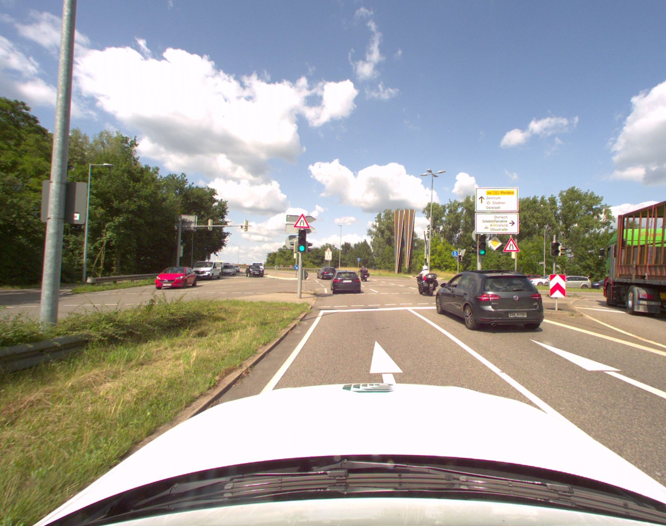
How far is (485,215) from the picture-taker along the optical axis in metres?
15.8

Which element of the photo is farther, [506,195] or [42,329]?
[506,195]

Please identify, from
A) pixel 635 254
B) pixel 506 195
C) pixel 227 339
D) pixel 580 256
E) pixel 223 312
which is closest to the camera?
pixel 227 339

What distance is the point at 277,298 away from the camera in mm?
15323

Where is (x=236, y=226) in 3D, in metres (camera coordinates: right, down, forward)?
(-9.95, -3.73, 33.71)

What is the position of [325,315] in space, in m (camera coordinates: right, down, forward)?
(-0.21, 1.75, 10.44)

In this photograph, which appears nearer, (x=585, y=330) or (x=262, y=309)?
(x=585, y=330)

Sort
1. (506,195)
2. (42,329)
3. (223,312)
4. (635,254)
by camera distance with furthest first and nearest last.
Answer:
1. (506,195)
2. (635,254)
3. (223,312)
4. (42,329)

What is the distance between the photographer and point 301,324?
8.94m

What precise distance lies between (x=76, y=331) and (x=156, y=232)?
2978 centimetres

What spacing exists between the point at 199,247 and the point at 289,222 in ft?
143

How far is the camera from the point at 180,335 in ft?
21.2

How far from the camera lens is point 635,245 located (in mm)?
10401

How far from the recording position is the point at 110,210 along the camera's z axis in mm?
28838

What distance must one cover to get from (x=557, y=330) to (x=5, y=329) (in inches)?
380

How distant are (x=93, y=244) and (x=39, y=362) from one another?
28297 mm

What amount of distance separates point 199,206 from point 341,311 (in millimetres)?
33754

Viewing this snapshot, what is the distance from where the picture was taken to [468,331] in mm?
7173

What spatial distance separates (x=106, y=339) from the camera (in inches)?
195

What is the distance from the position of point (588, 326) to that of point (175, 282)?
71.8 ft

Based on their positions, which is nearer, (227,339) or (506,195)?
(227,339)

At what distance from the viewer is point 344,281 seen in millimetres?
18111

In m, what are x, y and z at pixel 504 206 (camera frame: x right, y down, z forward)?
(9.12, -2.96, 15.60)
